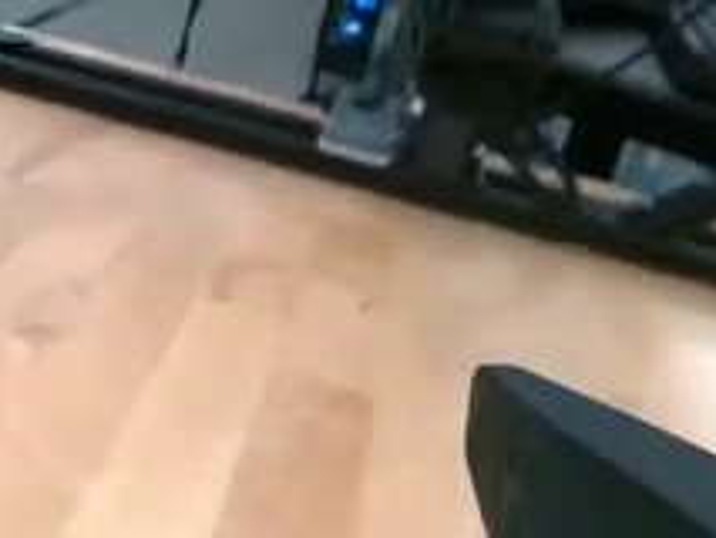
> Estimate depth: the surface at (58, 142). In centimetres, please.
68.3 cm
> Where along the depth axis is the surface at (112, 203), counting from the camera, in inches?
24.4 in
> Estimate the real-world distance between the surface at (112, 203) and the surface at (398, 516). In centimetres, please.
27.9 cm
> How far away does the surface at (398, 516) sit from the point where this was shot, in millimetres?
427 mm
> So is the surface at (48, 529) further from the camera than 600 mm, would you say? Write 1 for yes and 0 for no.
0
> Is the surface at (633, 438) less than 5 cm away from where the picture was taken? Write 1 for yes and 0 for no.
0
